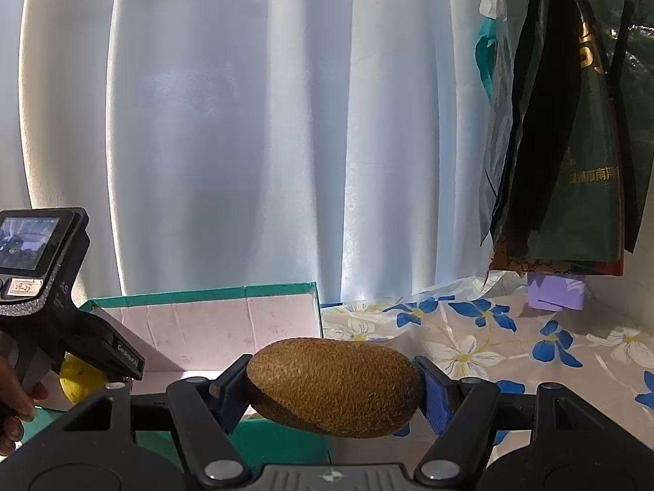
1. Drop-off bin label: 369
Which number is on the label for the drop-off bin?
The drop-off bin label is 369.
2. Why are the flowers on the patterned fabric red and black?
They aren't red and black; the flowers on the fabric are blue and white.
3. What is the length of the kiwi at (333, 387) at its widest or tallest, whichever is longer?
5.6 centimeters.
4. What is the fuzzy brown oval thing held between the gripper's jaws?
It looks like a kiwi.
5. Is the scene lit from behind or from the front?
Light seems to come from behind, glowing through the hanging fabric at the back.
